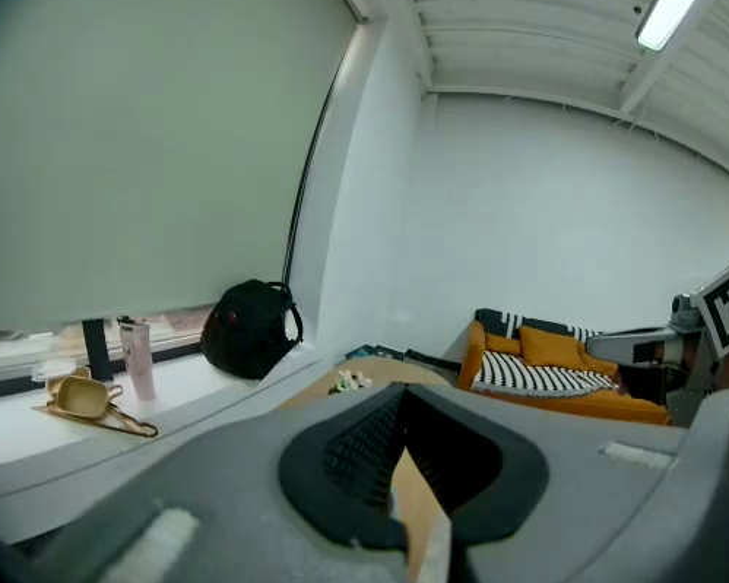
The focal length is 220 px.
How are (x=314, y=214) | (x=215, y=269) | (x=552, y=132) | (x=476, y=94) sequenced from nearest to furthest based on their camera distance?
(x=215, y=269), (x=314, y=214), (x=552, y=132), (x=476, y=94)

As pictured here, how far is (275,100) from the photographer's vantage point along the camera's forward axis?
806 millimetres

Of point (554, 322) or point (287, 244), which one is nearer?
point (287, 244)

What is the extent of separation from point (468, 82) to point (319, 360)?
2634 millimetres

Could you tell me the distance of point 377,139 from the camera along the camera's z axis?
1240 millimetres

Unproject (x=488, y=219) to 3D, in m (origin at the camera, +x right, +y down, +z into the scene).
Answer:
(1.054, -0.618, 1.647)

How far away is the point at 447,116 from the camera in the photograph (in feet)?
5.57

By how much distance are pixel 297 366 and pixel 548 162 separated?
8.034 feet

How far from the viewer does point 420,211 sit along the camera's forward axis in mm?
1909

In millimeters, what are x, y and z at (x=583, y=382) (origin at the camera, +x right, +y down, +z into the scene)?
(1375, 621, 959)

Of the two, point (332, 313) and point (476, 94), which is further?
point (476, 94)

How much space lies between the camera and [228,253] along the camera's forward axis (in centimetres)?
89.5

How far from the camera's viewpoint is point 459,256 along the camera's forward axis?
1.79m

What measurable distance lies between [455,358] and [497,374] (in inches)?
29.49

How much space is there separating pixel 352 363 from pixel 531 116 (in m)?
2.52

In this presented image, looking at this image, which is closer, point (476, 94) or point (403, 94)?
point (403, 94)

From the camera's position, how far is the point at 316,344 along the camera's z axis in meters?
1.22

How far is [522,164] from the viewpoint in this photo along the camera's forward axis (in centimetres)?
145.2

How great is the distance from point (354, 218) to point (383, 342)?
4.335ft

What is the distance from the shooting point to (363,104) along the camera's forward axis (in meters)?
1.01

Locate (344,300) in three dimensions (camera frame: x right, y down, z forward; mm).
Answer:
(-127, 54, 1378)

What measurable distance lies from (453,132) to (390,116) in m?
0.82

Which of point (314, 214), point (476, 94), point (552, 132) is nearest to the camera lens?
point (314, 214)
